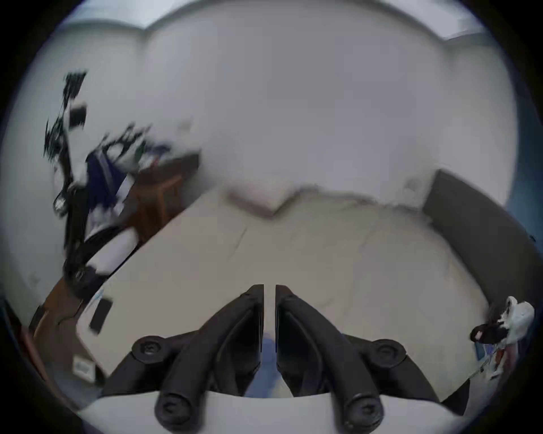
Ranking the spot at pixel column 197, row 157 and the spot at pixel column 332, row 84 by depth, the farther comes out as the spot at pixel column 197, row 157.
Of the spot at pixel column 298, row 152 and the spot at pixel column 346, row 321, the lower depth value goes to the spot at pixel column 346, row 321.
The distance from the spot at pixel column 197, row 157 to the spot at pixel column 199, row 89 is 64.5 cm.
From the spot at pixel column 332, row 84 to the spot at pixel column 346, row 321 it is 144.1 cm.
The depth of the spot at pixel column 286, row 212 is 106.0 cm.
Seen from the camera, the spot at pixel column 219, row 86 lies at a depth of 100.0 cm.
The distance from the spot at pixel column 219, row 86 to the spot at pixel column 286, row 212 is 118.7 cm.
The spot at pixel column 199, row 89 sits 101.9 cm from the camera.
